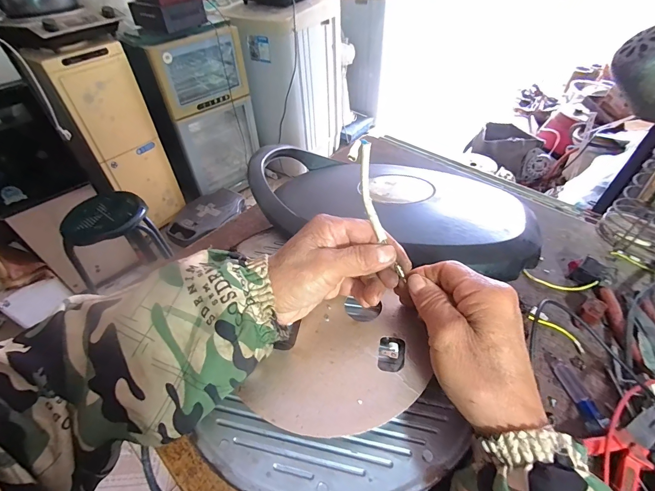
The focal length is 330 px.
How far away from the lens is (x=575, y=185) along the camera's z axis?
1.510m

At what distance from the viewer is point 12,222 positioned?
1.118m

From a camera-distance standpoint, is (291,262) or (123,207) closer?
(291,262)

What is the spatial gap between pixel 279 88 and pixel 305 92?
140mm

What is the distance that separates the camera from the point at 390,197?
0.424 m

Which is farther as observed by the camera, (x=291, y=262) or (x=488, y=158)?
(x=488, y=158)

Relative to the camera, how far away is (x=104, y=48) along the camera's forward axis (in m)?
1.229

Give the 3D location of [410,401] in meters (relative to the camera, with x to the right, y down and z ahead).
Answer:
(0.064, 0.122, 0.255)

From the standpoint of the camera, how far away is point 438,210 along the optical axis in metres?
0.397

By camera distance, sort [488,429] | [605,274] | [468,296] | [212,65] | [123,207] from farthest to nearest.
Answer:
[212,65], [123,207], [605,274], [468,296], [488,429]

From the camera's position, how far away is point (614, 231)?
494 millimetres

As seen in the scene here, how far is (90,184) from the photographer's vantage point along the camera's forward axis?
1254 millimetres

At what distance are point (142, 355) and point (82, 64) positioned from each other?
142.8 cm

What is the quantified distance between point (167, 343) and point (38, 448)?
4.83 inches

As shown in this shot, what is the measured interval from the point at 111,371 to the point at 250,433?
0.116 metres

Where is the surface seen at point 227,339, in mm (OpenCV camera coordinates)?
(-72, 68, 229)

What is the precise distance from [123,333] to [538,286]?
47.0 centimetres

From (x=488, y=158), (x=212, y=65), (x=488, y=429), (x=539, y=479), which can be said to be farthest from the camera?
(x=488, y=158)

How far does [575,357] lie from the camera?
37.0cm

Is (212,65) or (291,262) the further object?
(212,65)

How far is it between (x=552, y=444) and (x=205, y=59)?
206.3 cm

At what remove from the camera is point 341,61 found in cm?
204.6

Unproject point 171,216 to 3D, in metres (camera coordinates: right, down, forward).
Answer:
(-0.870, -0.160, 1.791)
